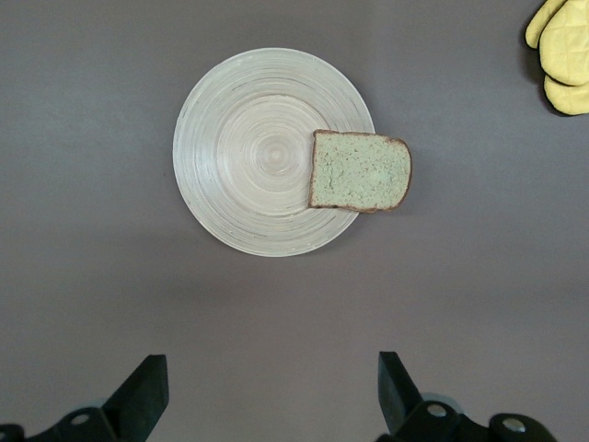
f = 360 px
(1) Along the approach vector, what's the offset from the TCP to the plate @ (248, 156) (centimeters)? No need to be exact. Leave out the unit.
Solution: 40
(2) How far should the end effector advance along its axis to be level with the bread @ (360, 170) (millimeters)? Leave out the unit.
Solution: 352
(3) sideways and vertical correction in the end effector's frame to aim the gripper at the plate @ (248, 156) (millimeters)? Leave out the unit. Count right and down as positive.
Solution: (-65, -134)
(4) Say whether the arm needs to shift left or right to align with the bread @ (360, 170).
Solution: right
